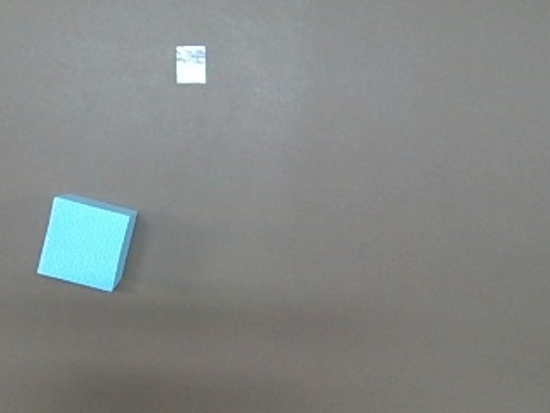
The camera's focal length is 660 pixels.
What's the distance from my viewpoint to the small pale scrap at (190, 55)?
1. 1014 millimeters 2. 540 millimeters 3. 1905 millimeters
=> 2
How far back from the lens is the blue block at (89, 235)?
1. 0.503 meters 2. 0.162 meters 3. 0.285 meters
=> 1
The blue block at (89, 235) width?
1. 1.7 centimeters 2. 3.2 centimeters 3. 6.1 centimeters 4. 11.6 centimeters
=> 3
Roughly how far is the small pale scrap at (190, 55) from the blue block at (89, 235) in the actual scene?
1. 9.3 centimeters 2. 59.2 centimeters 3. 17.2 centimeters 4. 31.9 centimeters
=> 3
